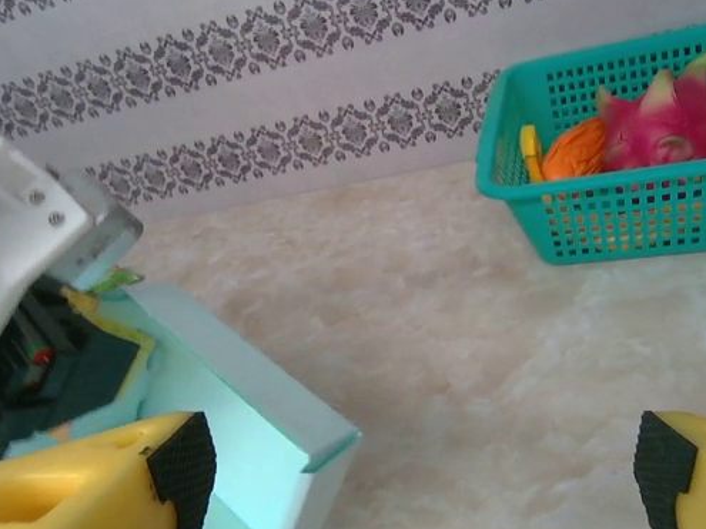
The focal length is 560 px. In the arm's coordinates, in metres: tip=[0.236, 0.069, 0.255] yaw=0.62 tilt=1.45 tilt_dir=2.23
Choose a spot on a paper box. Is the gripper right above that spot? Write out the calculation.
Paper box: pixel (284, 447)
Spot straight below the gripper: below the picture
Gap right in the picture ≈ -0.098 m
Gap up in the picture ≈ 0.096 m
Picture right, in the arm's axes = (cos(yaw), sin(yaw)) = (cos(0.62), sin(0.62)) = (0.814, 0.581)
Picture up, in the arm's axes = (-sin(yaw), cos(yaw)) = (-0.581, 0.814)
Move = gap right · picture right + gap up · picture up = -0.098 · (0.814, 0.581) + 0.096 · (-0.581, 0.814) = (-0.136, 0.021) m
Target = tip + move = (0.236, 0.069) + (-0.136, 0.021) = (0.100, 0.090) m
Distance to move = √((-0.136)² + 0.021²) = 0.138 m
Lined up (within 0.02 m)? 0.138 ≥ 0.02, so no
